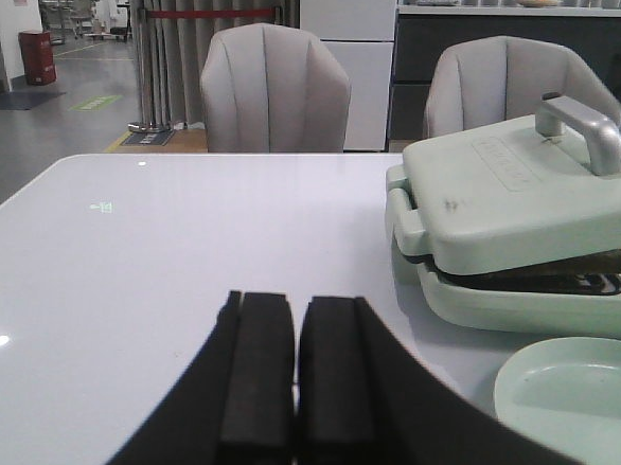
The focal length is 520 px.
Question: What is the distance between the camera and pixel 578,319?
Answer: 39.6 cm

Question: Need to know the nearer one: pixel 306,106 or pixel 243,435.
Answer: Pixel 243,435

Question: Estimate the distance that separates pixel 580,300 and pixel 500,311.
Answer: 5.7 cm

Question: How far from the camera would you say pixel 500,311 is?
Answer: 39.4 cm

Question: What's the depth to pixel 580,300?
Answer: 38.9 cm

